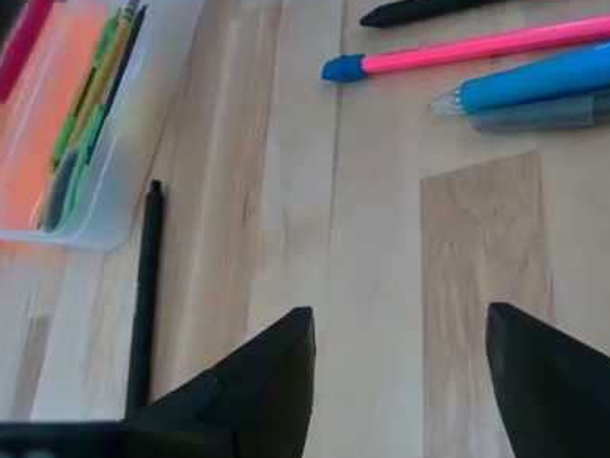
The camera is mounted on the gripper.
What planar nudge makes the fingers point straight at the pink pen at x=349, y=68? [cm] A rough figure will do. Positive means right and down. (-1, -5)
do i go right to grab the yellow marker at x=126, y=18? Nope
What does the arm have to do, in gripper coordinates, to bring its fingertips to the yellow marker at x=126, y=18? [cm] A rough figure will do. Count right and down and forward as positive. (-19, -8, 32)
